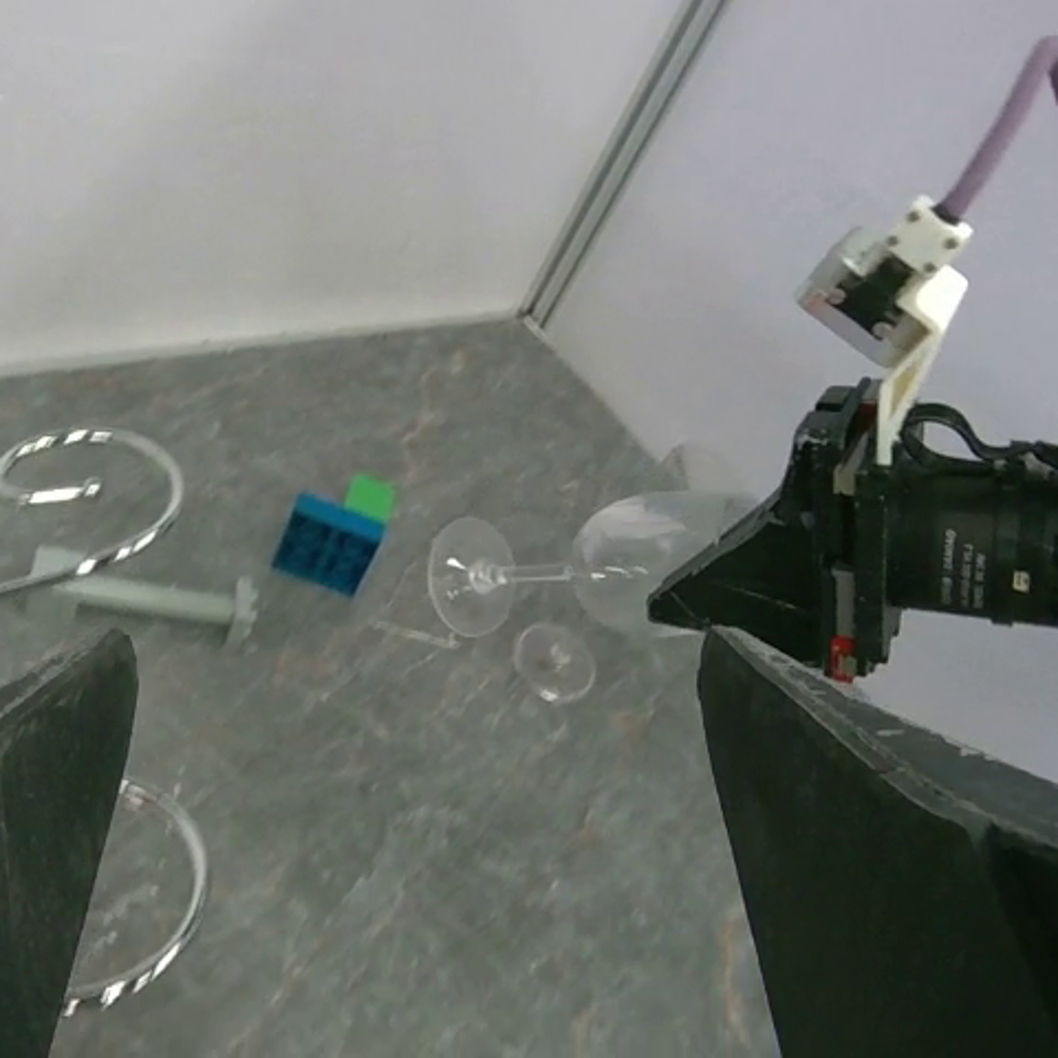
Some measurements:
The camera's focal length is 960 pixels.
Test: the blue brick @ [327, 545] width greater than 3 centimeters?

yep

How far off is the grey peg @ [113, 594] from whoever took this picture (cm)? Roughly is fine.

59

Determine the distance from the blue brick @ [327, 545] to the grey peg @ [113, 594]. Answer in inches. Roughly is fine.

6

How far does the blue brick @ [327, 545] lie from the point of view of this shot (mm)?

657

